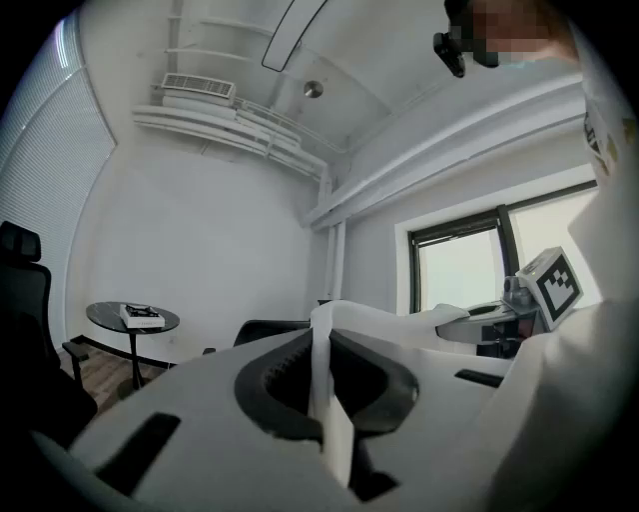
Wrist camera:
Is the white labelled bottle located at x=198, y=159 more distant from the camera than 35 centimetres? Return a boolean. Not in this picture.
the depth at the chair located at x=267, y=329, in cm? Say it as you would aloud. Fifty-one centimetres.
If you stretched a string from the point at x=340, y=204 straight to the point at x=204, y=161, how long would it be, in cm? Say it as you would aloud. One hundred ninety-three centimetres.
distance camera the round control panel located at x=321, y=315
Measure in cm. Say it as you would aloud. Round control panel not found.
